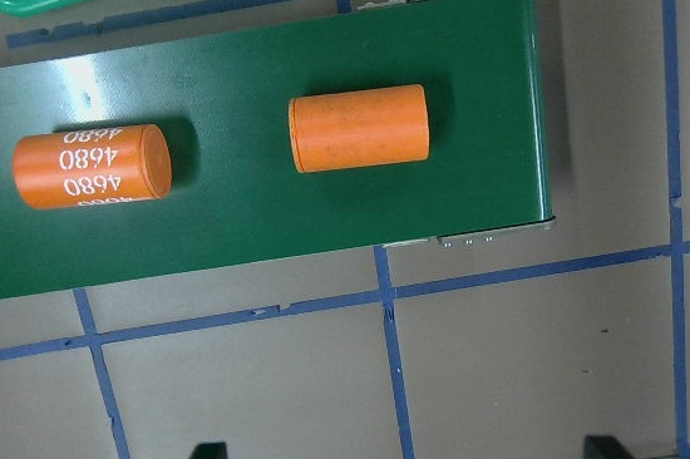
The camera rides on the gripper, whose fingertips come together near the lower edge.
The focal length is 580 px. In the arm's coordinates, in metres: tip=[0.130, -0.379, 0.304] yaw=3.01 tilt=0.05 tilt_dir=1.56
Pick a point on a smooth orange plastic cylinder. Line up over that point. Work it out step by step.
Smooth orange plastic cylinder: at (369, 128)
Where the gripper would land: (372, 250)
Gap right in the image: about -0.002 m
Gap up in the image: about 0.093 m
Image right, in the arm's axes = (cos(yaw), sin(yaw)) = (cos(3.01), sin(3.01)) = (-0.991, 0.131)
Image up, in the arm's axes = (-sin(yaw), cos(yaw)) = (-0.131, -0.991)
Move = gap right * image right + gap up * image up = -0.002 * (-0.991, 0.131) + 0.093 * (-0.131, -0.991) = (-0.010, -0.092) m
Target = tip + move = (0.130, -0.379) + (-0.010, -0.092) = (0.120, -0.471) m
Length of the move = sqrt((-0.010)^2 + (-0.092)^2) = 0.093 m
Already lined up (within 0.02 m)? 0.093 >= 0.02, so no
